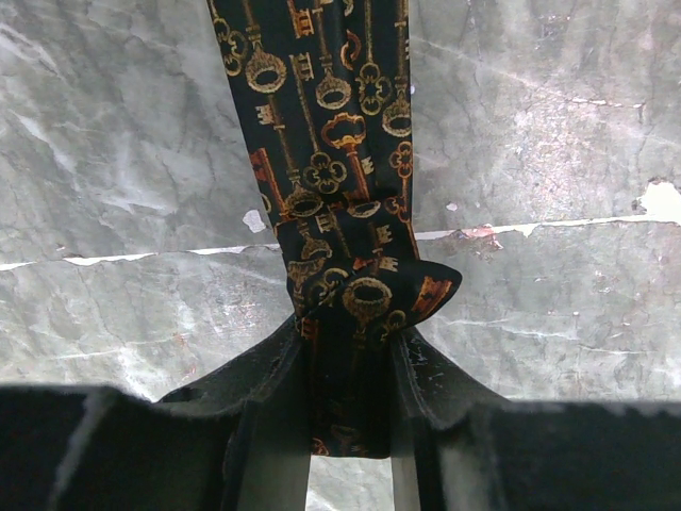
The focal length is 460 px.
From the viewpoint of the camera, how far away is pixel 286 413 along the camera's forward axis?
0.084m

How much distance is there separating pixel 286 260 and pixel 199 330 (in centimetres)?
5.0

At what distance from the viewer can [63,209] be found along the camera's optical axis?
0.478 feet

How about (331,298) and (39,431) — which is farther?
(331,298)

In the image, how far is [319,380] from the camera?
0.120 m

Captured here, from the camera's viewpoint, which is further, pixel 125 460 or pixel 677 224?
pixel 677 224

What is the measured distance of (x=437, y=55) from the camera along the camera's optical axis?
0.122 meters

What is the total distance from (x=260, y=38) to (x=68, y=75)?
0.187ft

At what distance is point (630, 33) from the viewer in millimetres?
117

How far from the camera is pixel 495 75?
123 mm

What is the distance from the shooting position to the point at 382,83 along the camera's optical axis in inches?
4.64

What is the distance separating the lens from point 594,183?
5.25 inches

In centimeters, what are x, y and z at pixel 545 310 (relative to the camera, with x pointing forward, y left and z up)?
(15.2, -7.0, -1.9)

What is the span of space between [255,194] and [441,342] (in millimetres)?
80

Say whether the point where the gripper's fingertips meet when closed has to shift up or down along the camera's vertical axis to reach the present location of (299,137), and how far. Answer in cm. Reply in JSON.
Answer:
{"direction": "up", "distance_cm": 5.0}

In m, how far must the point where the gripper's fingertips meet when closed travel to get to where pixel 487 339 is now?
0.049

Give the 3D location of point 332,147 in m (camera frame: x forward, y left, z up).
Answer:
(0.123, 0.002, 0.029)

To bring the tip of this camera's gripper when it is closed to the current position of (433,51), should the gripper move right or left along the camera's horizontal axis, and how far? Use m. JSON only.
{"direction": "right", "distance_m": 0.020}

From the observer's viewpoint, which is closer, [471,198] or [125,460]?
[125,460]

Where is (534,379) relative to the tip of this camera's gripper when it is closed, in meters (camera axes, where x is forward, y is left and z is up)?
(0.014, -0.067, -0.027)

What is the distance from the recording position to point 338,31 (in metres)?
0.111

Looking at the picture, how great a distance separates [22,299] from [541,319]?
0.175 m

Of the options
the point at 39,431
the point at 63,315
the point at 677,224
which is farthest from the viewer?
the point at 63,315

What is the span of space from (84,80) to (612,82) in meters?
0.146

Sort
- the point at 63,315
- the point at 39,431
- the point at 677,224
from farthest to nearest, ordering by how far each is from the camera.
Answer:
the point at 63,315 → the point at 677,224 → the point at 39,431

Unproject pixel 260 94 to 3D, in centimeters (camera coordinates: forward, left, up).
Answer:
(12.0, 2.0, 4.1)

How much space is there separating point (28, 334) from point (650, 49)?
0.215 meters
